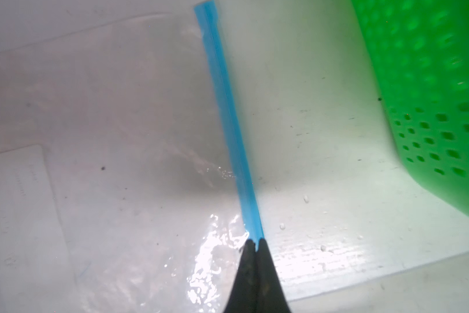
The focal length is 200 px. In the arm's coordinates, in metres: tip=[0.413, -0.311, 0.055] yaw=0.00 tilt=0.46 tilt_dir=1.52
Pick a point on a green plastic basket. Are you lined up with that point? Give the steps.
Green plastic basket: at (447, 21)
Spot straight below the gripper: (252, 214)
Offset right in the image ≈ 0.065 m
Offset up in the image ≈ 0.088 m
Image right, in the arm's axes = (cos(yaw), sin(yaw)) = (cos(0.00), sin(0.00)) = (1.000, 0.000)
Image up, in the arm's axes = (-sin(yaw), cos(yaw)) = (0.000, 1.000)
Move = offset right · image right + offset up · image up = 0.065 · (1.000, 0.000) + 0.088 · (0.000, 1.000) = (0.065, 0.088) m
New position = tip + move = (0.413, -0.311) + (0.065, 0.088) = (0.478, -0.223) m
Length of the move = √(0.065² + 0.088²) = 0.109 m
Lined up (within 0.02 m)? 0.109 ≥ 0.02, so no
